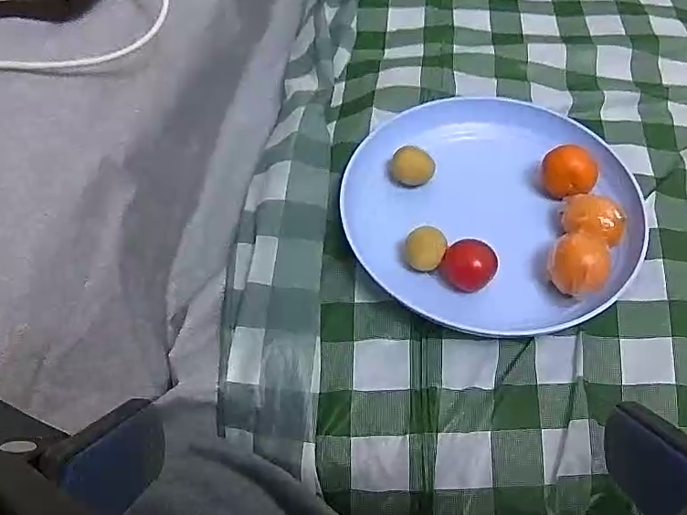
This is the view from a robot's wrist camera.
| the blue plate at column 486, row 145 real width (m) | 0.195 |
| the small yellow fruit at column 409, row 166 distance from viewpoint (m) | 0.442 |
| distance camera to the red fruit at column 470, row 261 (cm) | 39.4 |
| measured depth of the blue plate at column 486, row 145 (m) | 0.476 |
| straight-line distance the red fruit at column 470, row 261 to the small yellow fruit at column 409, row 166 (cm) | 8.4 |
